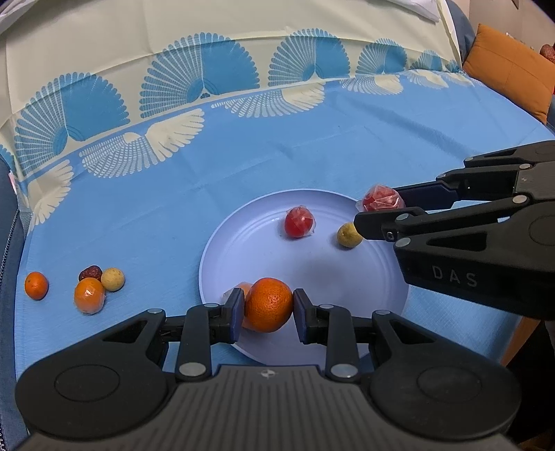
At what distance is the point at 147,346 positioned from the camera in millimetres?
68

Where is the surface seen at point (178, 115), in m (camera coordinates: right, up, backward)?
(-0.196, 0.248, -0.486)

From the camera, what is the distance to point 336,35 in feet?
1.798

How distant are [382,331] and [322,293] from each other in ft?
0.540

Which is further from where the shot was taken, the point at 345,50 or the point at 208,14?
the point at 345,50

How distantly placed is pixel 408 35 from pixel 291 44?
532mm

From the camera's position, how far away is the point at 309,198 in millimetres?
300

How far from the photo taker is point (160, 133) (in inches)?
17.96

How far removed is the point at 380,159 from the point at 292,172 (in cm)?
14.7

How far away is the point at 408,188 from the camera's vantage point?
0.159 metres

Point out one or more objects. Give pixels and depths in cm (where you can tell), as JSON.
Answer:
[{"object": "small yellowish fruit", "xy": [349, 235], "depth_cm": 25.8}, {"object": "orange cushion", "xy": [510, 69]}, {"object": "plastic-wrapped red fruit", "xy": [382, 201], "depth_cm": 15.7}, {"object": "wrapped orange fruit", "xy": [247, 288]}, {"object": "tan round fruit", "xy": [113, 278], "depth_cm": 24.2}, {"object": "dark red fruit", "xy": [91, 272], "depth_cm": 24.8}]

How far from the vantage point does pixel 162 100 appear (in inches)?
18.06

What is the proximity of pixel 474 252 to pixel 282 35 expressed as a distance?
64.5 centimetres

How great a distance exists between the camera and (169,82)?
1.457ft

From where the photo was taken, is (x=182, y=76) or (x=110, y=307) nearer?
(x=110, y=307)

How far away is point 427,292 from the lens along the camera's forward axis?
22.6cm

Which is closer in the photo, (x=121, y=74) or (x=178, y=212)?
(x=178, y=212)

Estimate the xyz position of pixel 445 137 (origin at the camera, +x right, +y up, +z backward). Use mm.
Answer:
(343, 185, -397)
